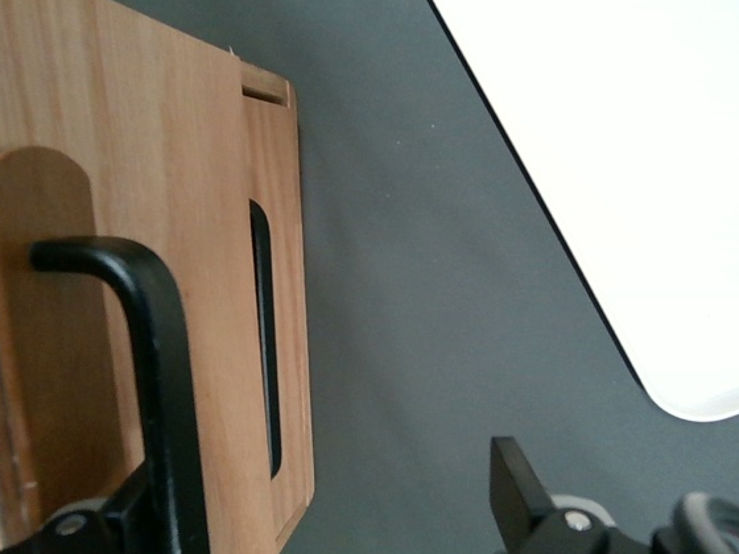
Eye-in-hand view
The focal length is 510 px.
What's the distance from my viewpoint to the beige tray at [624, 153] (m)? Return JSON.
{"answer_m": 0.320}
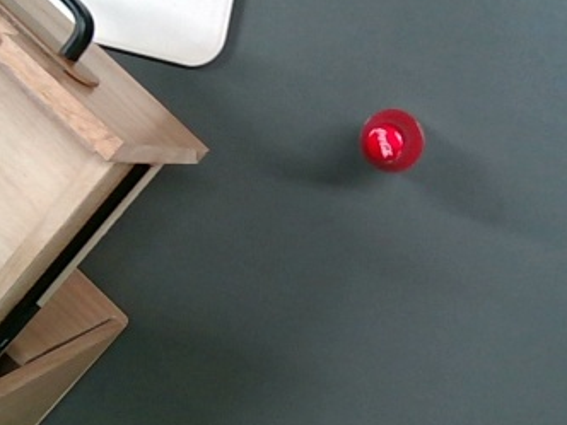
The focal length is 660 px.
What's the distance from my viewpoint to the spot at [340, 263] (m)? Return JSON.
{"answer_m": 0.670}
